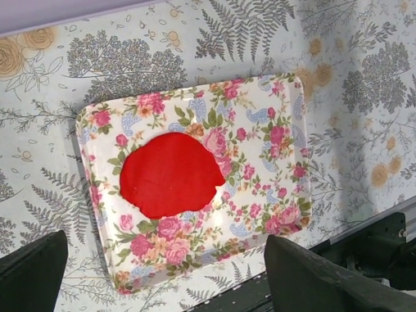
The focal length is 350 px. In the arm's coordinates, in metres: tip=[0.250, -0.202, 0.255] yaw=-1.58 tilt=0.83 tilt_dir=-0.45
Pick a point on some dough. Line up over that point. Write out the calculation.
Dough: pixel (171, 174)
Where the gripper would land: (68, 187)
Offset right in the image ≈ 0.115 m
Offset up in the image ≈ 0.011 m
Image right, in the arm's axes = (cos(yaw), sin(yaw)) = (cos(-1.58), sin(-1.58)) = (-0.009, -1.000)
Image up, in the arm's axes = (-sin(yaw), cos(yaw)) = (1.000, -0.009)
Move = offset right × image right + offset up × image up = 0.115 × (-0.009, -1.000) + 0.011 × (1.000, -0.009) = (0.010, -0.115) m
Target = tip + move = (0.250, -0.202) + (0.010, -0.115) = (0.260, -0.317) m
Length of the move = √(0.010² + (-0.115)²) = 0.115 m
Lined up to begin with (within 0.02 m)? 0.115 ≥ 0.02, so no
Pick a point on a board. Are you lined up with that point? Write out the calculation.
Board: pixel (263, 138)
Where the gripper would land: (68, 187)
Offset right in the image ≈ 0.246 m
Offset up in the image ≈ 0.054 m
Image right, in the arm's axes = (cos(yaw), sin(yaw)) = (cos(-1.58), sin(-1.58)) = (-0.009, -1.000)
Image up, in the arm's axes = (-sin(yaw), cos(yaw)) = (1.000, -0.009)
Move = offset right × image right + offset up × image up = 0.246 × (-0.009, -1.000) + 0.054 × (1.000, -0.009) = (0.052, -0.246) m
Target = tip + move = (0.250, -0.202) + (0.052, -0.246) = (0.302, -0.448) m
Length of the move = √(0.052² + (-0.246)²) = 0.251 m
Lined up (within 0.02 m)? 0.251 ≥ 0.02, so no
